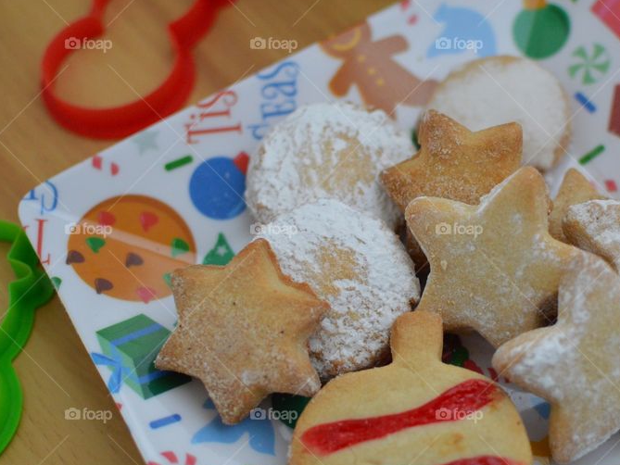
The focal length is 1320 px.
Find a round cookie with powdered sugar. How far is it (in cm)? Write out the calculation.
Pixel: (345, 281)
Edges: (313, 203), (380, 362)
Size in pixels = sqrt((380 - 313)**2 + (362 - 203)**2) = 173 px
Physical size ~ 4.8 cm
Depth = focal length * physical size / size in pixels = 1320 * 4.8 / 173 = 36.6 cm
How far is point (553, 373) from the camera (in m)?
0.343
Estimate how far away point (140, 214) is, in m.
0.392
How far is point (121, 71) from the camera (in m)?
0.443
